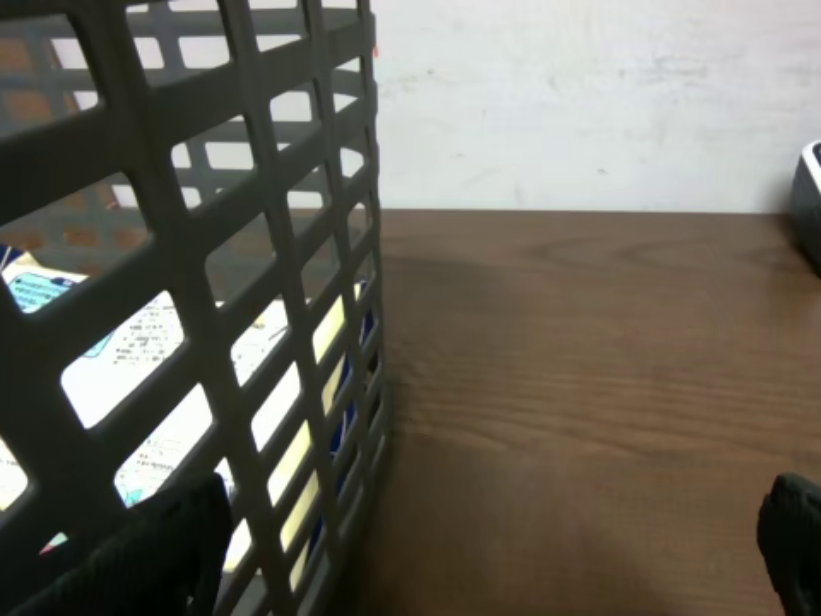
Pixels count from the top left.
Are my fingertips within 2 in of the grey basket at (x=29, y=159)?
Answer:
no
